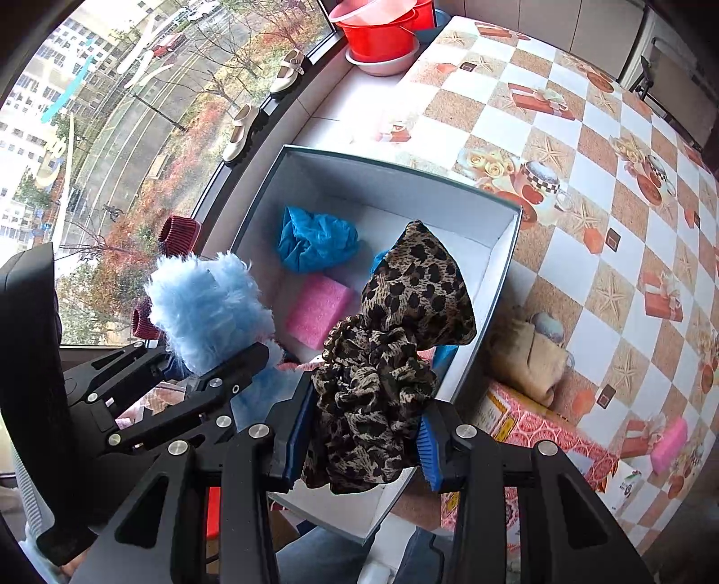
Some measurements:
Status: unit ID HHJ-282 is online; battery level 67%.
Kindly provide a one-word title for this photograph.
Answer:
Gripping
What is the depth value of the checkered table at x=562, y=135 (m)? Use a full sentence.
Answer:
In camera coordinates, the checkered table at x=562, y=135 has a depth of 0.230 m.
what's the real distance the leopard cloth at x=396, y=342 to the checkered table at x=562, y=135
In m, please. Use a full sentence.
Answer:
The vector from the leopard cloth at x=396, y=342 to the checkered table at x=562, y=135 has a length of 0.355 m.
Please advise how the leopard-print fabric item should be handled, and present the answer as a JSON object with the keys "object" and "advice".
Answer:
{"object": "leopard-print fabric item", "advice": "Grasp a gathered fold gently, lift slowly and keep loose fabric from snagging."}
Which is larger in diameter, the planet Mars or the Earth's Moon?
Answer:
Mars is larger in diameter than the Earth's Moon.
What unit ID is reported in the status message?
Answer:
The reported unit ID is HHJ-282.
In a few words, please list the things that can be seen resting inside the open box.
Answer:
Pink block, crumpled blue items
